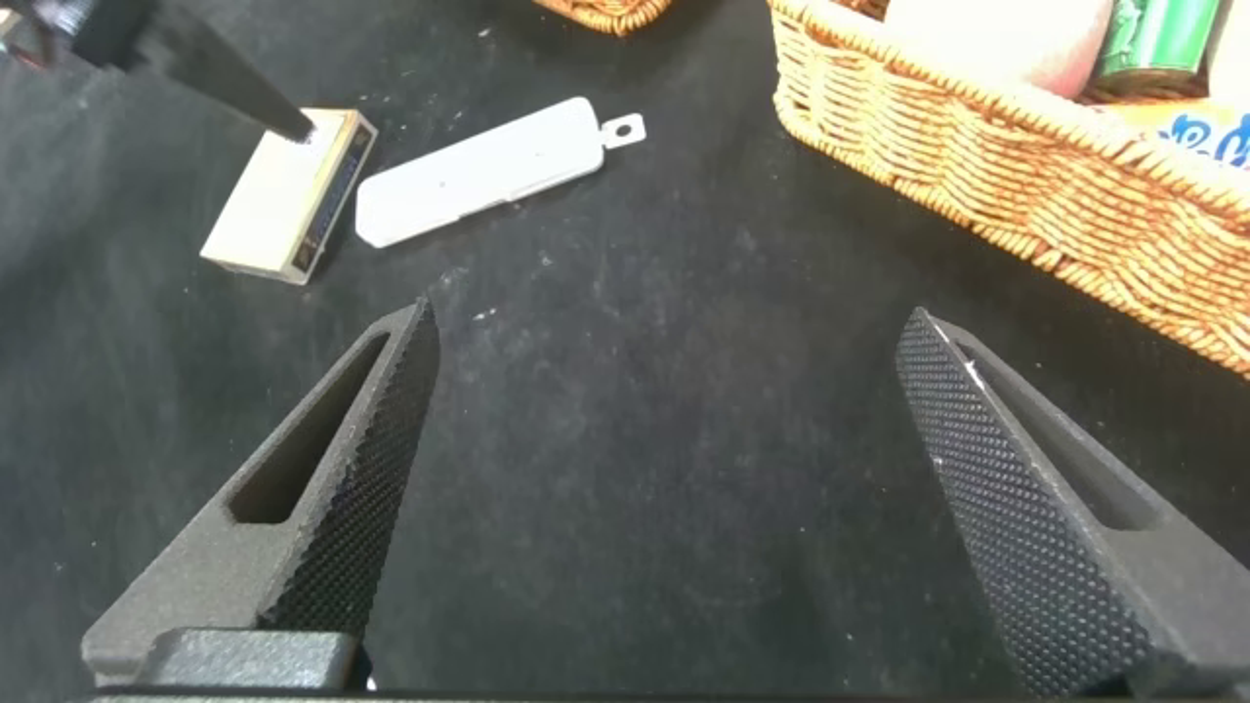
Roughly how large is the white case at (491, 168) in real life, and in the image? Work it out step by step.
True size ≈ 13.0 cm
Opposite edges: (355, 220), (600, 128)
Size in the image = √((600 − 355)² + (220 − 128)²) = 262 px
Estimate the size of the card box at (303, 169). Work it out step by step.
True size ≈ 9.9 cm
Opposite edges: (252, 273), (333, 110)
Size in the image = √((333 − 252)² + (273 − 110)²) = 182 px
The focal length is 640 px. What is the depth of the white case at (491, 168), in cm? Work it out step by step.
Distance = focal length × true size / size in the image = 640 × 13.0 / 262 = 31.8 cm
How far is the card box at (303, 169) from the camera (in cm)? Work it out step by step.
Distance = focal length × true size / size in the image = 640 × 9.9 / 182 = 34.8 cm
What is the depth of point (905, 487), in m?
0.20
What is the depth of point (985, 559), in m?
0.10
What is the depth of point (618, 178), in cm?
28.4
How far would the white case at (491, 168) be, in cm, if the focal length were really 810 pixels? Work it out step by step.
Distance = focal length × true size / size in the image = 810 × 13.0 / 262 = 40.2 cm
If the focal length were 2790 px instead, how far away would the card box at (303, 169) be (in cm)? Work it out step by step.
Distance = focal length × true size / size in the image = 2790 × 9.9 / 182 = 151.8 cm
